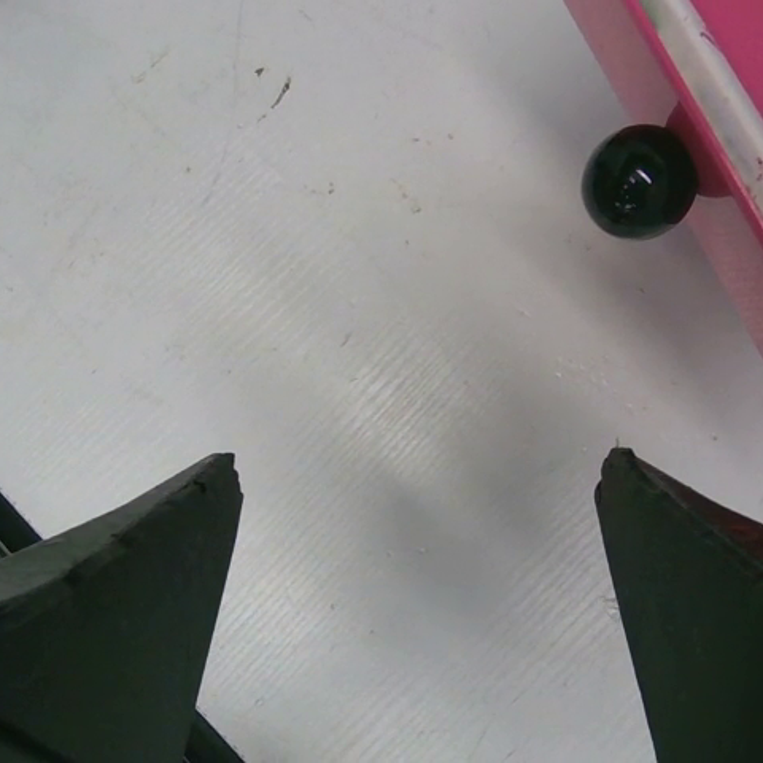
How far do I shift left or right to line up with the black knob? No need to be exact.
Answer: For the black knob: 6 cm to the right.
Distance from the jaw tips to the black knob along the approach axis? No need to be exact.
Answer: Estimated 8 cm.
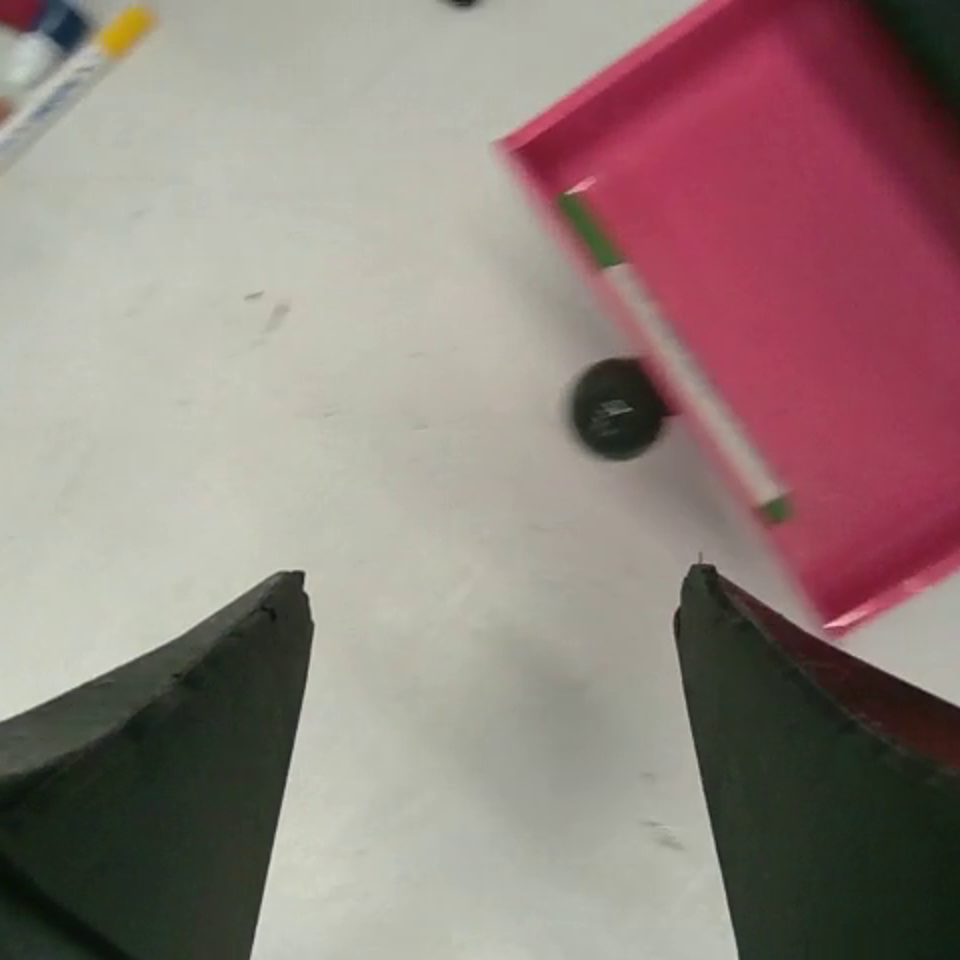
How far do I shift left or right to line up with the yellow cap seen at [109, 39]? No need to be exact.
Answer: For the yellow cap seen at [109, 39]: 20 cm to the left.
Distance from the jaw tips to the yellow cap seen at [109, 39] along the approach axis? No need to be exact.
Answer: Estimated 38 cm.
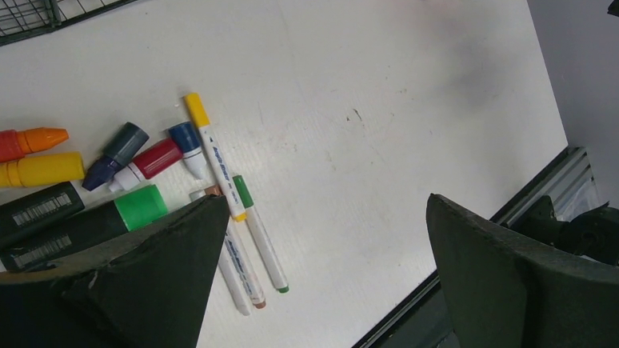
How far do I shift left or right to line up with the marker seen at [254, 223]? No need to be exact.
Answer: For the marker seen at [254, 223]: 7 cm to the left.
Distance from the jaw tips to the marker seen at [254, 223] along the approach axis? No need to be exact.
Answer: Estimated 8 cm.
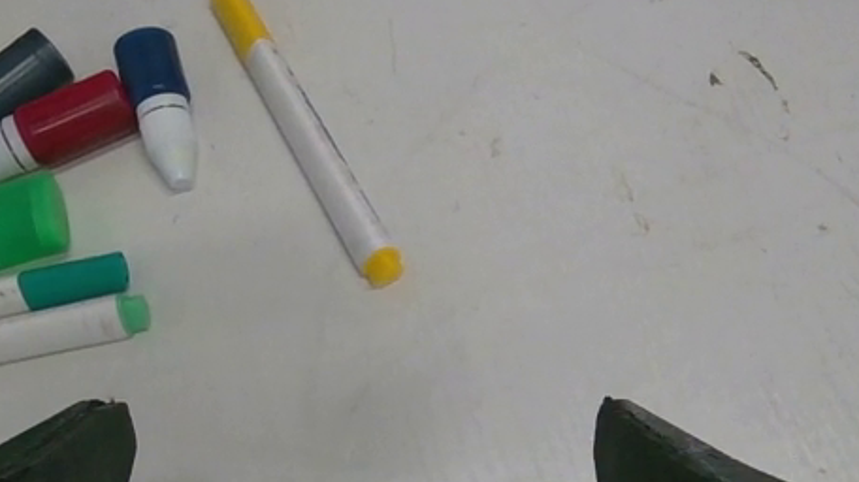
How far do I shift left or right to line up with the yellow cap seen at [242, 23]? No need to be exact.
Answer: For the yellow cap seen at [242, 23]: 4 cm to the left.
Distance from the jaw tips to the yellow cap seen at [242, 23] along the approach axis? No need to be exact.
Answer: Estimated 17 cm.
